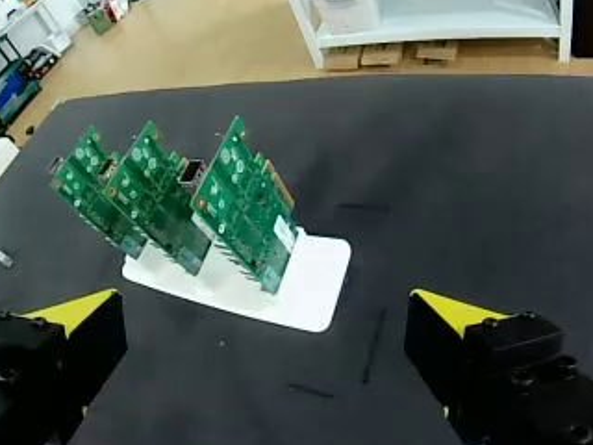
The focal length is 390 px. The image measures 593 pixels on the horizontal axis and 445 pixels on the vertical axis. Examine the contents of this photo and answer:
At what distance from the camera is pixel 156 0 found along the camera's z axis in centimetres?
338.5

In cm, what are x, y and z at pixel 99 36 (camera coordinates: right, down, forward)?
(-209.8, -190.8, 341.3)

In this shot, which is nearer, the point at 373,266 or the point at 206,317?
the point at 373,266

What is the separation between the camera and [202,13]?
263.6cm

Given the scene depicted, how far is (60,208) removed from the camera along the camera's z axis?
1.672ft

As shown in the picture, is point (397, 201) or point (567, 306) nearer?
point (567, 306)

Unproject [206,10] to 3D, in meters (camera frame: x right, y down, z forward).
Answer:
(-0.696, -1.626, 2.651)

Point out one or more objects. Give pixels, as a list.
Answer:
- boards (189, 193)

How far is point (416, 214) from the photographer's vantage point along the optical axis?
31.5cm

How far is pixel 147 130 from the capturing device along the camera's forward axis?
0.248 metres

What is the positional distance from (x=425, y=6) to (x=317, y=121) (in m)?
1.394

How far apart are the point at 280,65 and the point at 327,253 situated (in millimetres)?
1722

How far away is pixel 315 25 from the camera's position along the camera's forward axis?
1.613 meters

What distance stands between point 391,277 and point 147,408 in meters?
0.233

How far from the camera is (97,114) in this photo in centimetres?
64.0

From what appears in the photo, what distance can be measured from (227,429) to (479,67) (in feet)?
5.015

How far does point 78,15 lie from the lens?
3.801m

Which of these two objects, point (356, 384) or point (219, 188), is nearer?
point (219, 188)
